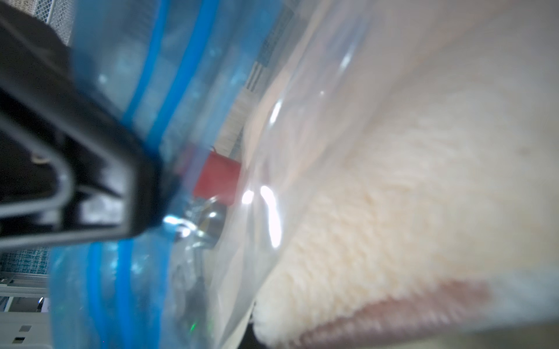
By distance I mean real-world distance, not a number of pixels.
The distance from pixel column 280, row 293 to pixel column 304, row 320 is 14mm.
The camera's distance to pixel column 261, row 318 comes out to 67mm.
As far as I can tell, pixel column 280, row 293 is 81mm from the camera.
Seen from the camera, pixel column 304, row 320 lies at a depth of 79mm.
